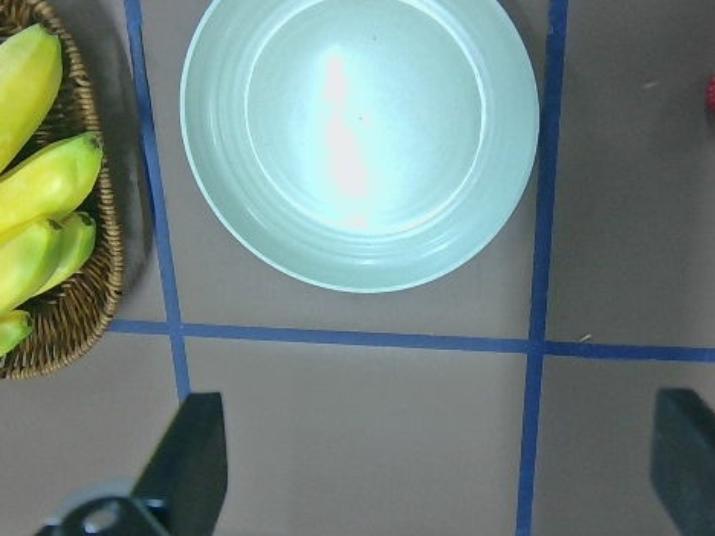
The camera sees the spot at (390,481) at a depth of 51.0 cm.
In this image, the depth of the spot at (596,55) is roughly 37.2 cm.
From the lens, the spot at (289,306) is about 46.7 cm away.
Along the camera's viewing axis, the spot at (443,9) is 36.6 cm out.
